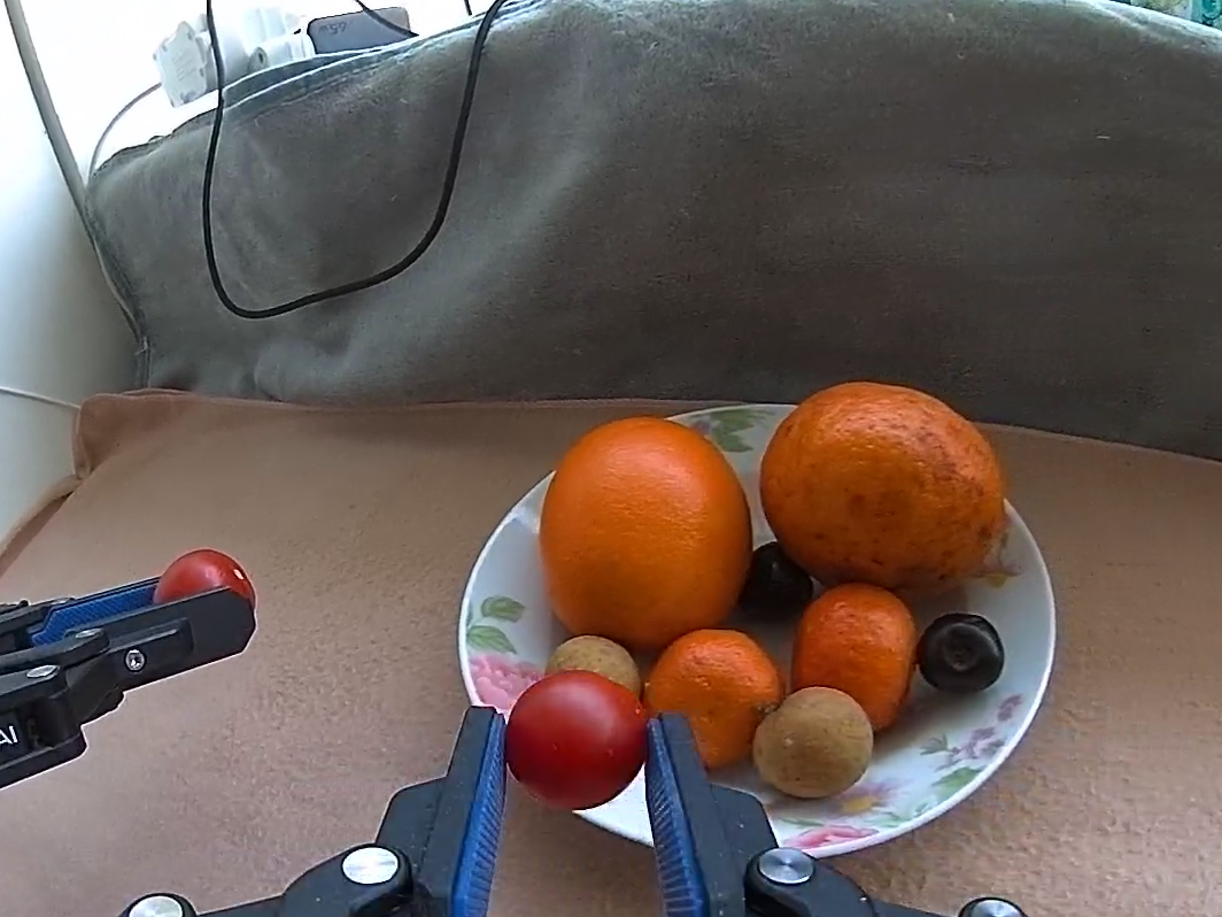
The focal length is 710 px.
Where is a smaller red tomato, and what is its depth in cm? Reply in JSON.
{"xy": [578, 726], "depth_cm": 11.9}
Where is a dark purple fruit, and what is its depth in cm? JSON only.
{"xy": [961, 648], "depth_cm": 15.8}
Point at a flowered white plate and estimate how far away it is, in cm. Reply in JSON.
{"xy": [942, 747], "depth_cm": 15.5}
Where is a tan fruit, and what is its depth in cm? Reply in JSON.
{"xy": [814, 741], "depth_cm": 14.7}
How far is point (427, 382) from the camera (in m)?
0.333
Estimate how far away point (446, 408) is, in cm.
35.5
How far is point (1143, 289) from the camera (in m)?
0.178
